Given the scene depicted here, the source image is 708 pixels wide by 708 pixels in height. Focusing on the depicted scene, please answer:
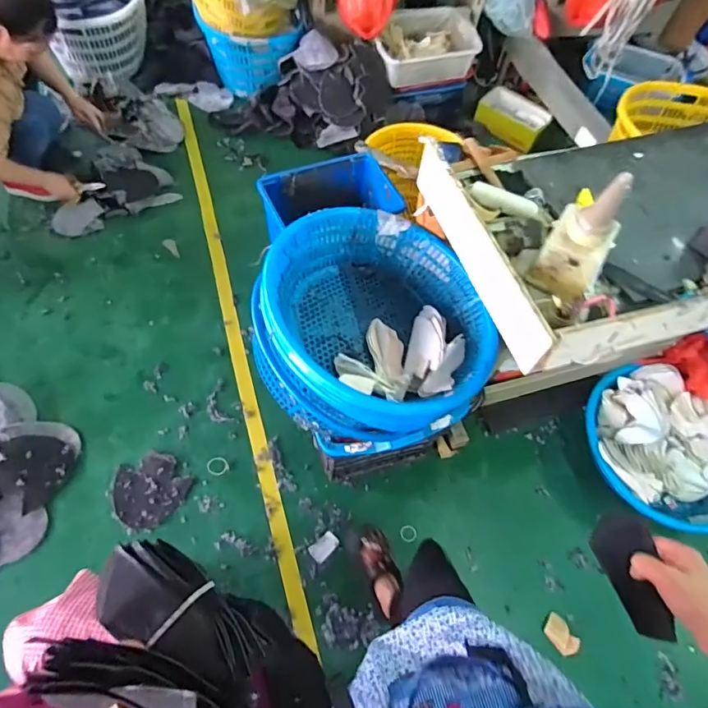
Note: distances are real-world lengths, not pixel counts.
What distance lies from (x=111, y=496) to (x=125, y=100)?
1520 millimetres

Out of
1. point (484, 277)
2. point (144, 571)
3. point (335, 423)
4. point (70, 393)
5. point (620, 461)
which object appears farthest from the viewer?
point (70, 393)

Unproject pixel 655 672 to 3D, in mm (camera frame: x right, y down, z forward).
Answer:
(743, 784, 1157)

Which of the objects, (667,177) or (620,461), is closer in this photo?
(667,177)

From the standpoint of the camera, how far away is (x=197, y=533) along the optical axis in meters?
1.286

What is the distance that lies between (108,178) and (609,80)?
209.3 centimetres

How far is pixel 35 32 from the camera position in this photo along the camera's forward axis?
1.278 metres

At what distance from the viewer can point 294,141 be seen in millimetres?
2004

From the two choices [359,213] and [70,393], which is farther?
[70,393]

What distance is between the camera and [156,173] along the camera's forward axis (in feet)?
6.036

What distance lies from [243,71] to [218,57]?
4.97 inches

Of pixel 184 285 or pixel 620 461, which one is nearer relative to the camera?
pixel 620 461

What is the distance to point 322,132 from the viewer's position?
195.1 cm

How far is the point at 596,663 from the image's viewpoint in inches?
47.88

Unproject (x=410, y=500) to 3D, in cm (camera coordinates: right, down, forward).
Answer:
(16.3, 42.6, 136.3)

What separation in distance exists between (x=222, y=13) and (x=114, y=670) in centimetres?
216.4

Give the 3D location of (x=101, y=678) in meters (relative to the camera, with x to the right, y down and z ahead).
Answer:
(-0.171, 0.220, 0.318)

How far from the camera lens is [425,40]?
1.987 meters

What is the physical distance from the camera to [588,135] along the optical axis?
1.847m

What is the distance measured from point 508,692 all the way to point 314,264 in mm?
891

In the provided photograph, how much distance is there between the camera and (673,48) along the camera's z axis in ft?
7.046

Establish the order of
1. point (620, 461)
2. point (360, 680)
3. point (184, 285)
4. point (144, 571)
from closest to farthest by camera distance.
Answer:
point (144, 571), point (360, 680), point (620, 461), point (184, 285)

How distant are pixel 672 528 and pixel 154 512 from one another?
1406 millimetres
